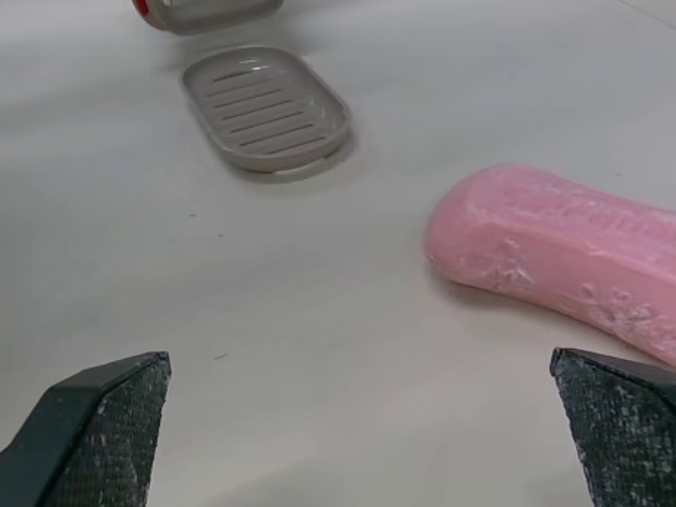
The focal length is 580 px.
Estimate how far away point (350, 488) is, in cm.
13.0
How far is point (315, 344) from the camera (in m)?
0.163
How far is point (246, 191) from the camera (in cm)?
21.7
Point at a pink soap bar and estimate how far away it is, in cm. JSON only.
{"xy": [675, 282], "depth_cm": 13.4}
